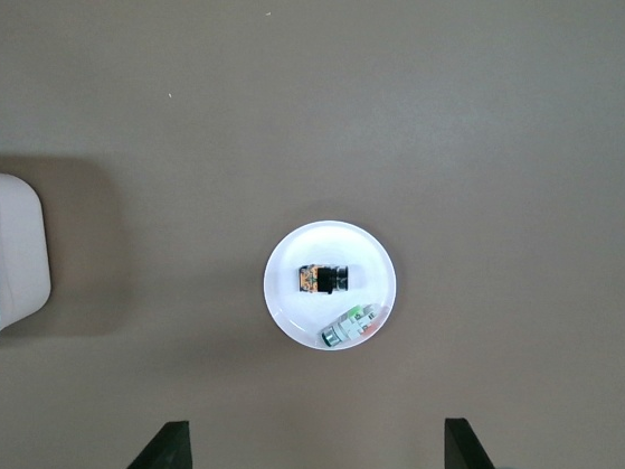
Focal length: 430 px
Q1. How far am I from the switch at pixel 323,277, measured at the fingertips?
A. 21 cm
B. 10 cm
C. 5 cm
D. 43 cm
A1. D

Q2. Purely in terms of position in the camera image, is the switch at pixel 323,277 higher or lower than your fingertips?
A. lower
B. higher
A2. B

